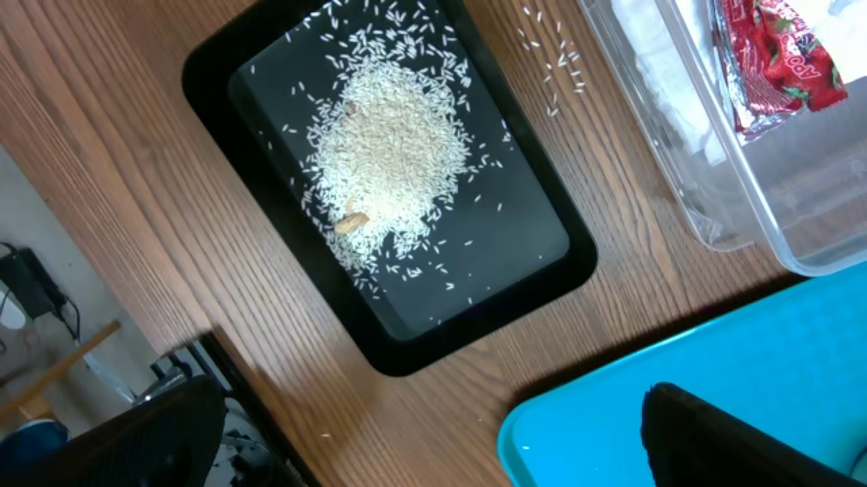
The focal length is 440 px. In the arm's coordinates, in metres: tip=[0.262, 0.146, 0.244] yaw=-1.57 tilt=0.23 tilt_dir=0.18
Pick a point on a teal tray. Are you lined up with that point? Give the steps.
Teal tray: at (772, 363)
Spot straight below the gripper: (448, 214)
Offset right in the image ~ 0.265 m
Offset up in the image ~ -0.116 m
Image right, in the arm's axes = (cos(yaw), sin(yaw)) = (cos(-1.57), sin(-1.57)) = (0.001, -1.000)
Image up, in the arm's axes = (-sin(yaw), cos(yaw)) = (1.000, 0.001)
Move = offset right * image right + offset up * image up = 0.265 * (0.001, -1.000) + (-0.116) * (1.000, 0.001) = (-0.116, -0.265) m
Target = tip + move = (0.262, 0.146) + (-0.116, -0.265) = (0.146, -0.119) m
Length of the move = sqrt((-0.116)**2 + (-0.265)**2) = 0.289 m
Lined up (within 0.02 m)? 0.289 >= 0.02, so no
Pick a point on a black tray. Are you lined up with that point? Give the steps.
Black tray: at (529, 261)
Spot straight below the gripper: (448, 214)
Offset right in the image ~ 0.064 m
Offset up in the image ~ -0.036 m
Image right, in the arm's axes = (cos(yaw), sin(yaw)) = (cos(-1.57), sin(-1.57)) = (0.001, -1.000)
Image up, in the arm's axes = (-sin(yaw), cos(yaw)) = (1.000, 0.001)
Move = offset right * image right + offset up * image up = 0.064 * (0.001, -1.000) + (-0.036) * (1.000, 0.001) = (-0.036, -0.064) m
Target = tip + move = (0.262, 0.146) + (-0.036, -0.064) = (0.226, 0.082) m
Length of the move = sqrt((-0.036)**2 + (-0.064)**2) = 0.073 m
Lined up (within 0.02 m)? 0.073 >= 0.02, so no
